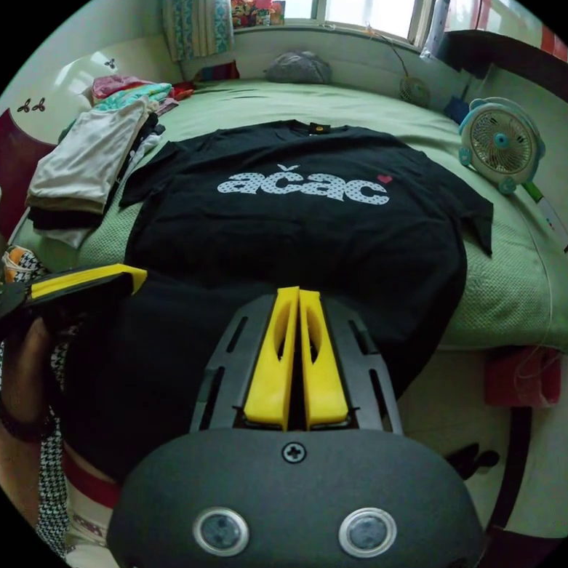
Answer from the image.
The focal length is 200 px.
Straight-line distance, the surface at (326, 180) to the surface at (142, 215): 34.5cm.
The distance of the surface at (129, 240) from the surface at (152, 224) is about 5.8cm.
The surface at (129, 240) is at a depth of 31.4cm.
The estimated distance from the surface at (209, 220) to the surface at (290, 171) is 18.0cm.
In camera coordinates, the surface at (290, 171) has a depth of 35.9cm.
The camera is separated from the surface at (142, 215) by 32.2cm.
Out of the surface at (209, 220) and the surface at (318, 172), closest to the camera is the surface at (209, 220).
